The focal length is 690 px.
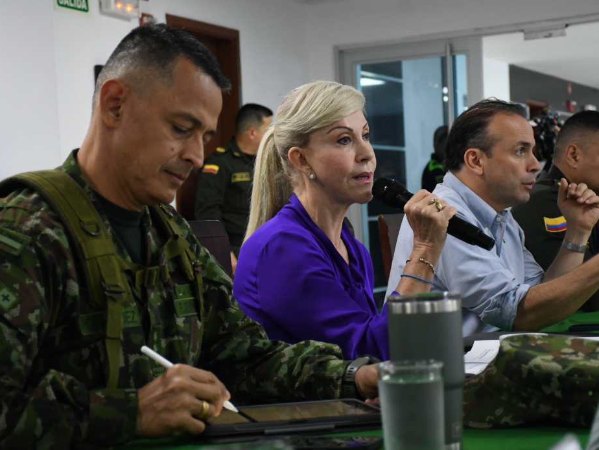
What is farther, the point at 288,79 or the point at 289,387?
the point at 288,79

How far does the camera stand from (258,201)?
6.22 ft

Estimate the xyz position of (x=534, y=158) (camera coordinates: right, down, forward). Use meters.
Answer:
(0.71, -0.20, 2.09)

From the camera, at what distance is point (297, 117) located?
1.75m

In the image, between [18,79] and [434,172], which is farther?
[434,172]

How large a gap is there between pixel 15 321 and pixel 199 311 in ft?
1.23

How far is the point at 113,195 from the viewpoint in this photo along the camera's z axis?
1137 millimetres

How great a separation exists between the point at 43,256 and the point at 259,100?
5.06 meters

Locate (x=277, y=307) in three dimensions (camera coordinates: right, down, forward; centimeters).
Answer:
(-5, 18, 152)

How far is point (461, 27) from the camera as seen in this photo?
239 inches

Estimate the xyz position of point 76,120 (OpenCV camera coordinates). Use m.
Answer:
(-1.33, -0.62, 4.14)

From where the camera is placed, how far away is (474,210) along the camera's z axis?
2.05 m

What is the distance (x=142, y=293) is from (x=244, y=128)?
12.7ft

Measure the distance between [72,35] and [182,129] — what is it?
11.2 feet

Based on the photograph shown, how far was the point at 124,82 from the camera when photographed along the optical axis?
43.8 inches

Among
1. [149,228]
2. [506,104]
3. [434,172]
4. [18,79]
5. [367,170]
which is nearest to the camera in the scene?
[149,228]

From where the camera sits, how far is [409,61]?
6.41 m

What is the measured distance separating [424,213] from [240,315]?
19.0 inches

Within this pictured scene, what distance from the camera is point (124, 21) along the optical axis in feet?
14.8

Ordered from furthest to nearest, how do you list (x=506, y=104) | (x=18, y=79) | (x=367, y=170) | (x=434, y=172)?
(x=434, y=172) > (x=18, y=79) > (x=506, y=104) > (x=367, y=170)

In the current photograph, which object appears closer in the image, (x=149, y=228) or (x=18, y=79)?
(x=149, y=228)

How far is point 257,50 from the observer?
5.91 metres

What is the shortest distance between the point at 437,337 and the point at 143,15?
4.46 m
